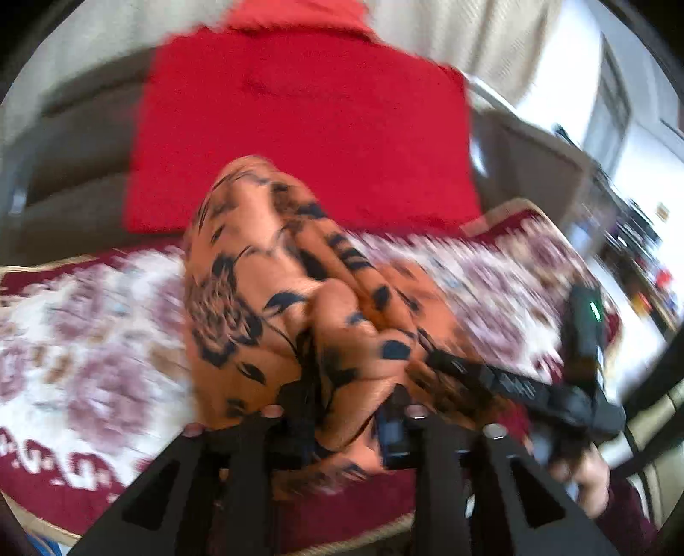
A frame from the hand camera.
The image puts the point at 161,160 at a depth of 37.3 cm.
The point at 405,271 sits 34.9 cm from the camera.
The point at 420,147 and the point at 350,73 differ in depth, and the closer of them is the point at 350,73.
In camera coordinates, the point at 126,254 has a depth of 34.6 cm.
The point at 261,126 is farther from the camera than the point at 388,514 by 27.3 cm.
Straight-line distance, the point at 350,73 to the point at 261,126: 26.2 cm.
